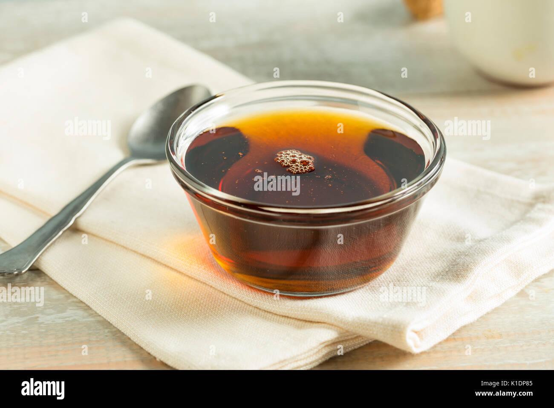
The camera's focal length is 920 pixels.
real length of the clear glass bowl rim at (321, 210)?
Roughly 9 cm

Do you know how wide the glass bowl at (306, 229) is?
Roughly 8 cm

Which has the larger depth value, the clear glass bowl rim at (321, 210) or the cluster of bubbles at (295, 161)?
The cluster of bubbles

